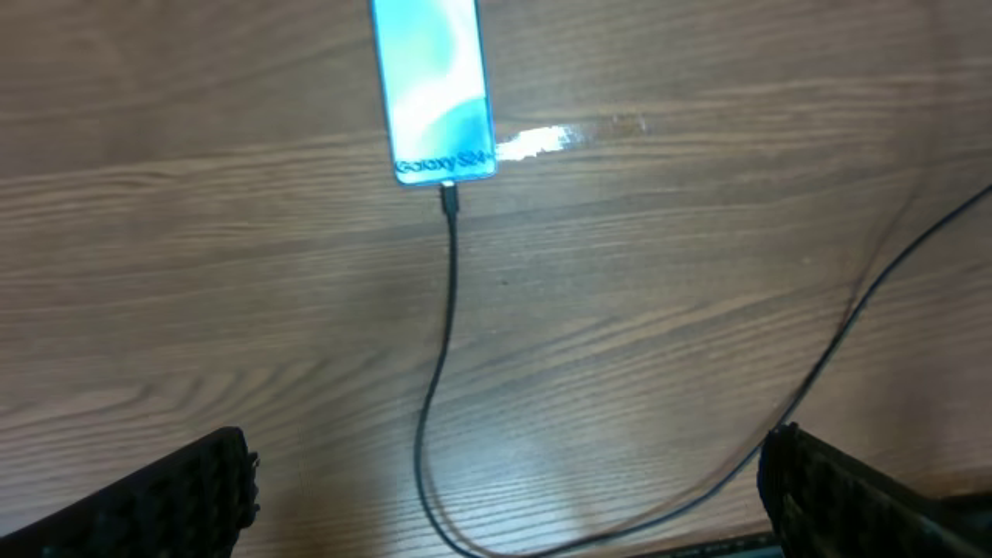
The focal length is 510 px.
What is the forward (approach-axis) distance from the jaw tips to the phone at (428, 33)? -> 12.9in
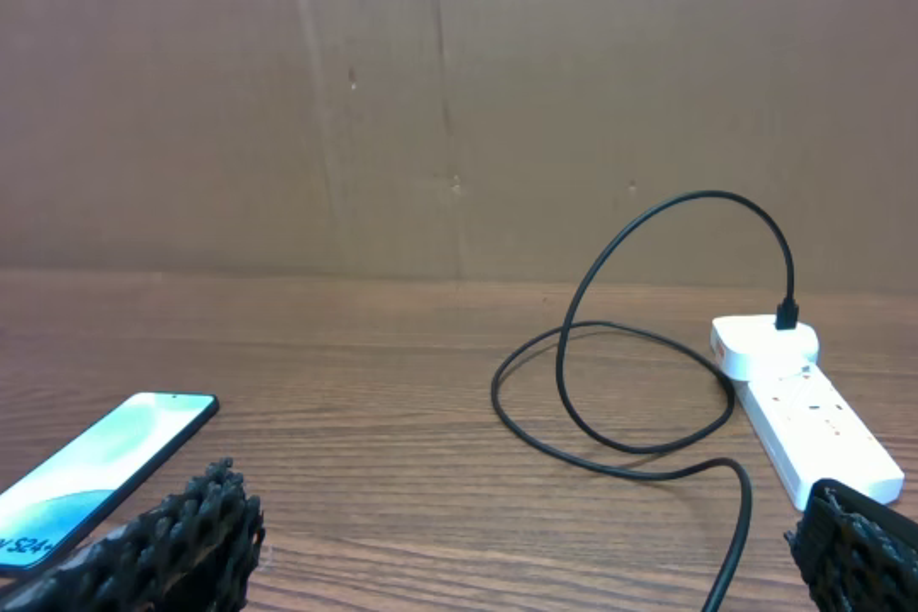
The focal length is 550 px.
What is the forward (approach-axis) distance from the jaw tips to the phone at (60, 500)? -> 7.1in
